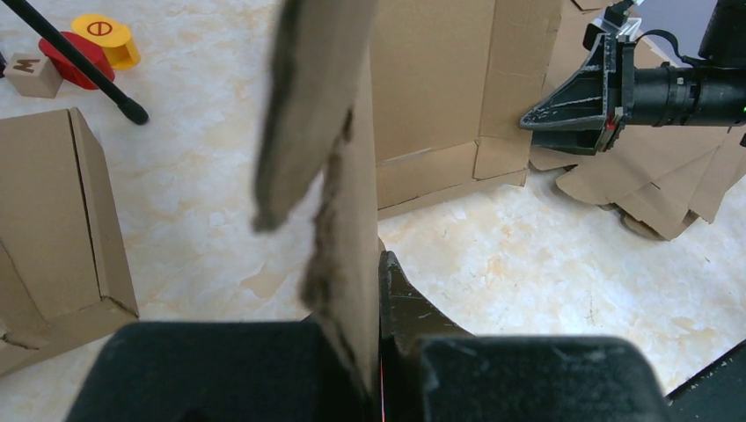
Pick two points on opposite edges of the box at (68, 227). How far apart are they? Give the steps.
True size ≈ 19.7 cm
Edge pixels: (68, 110), (68, 350)
Size in pixels = 350 − 110 = 240 px
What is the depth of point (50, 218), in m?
0.275
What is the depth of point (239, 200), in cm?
38.0
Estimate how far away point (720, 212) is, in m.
0.505
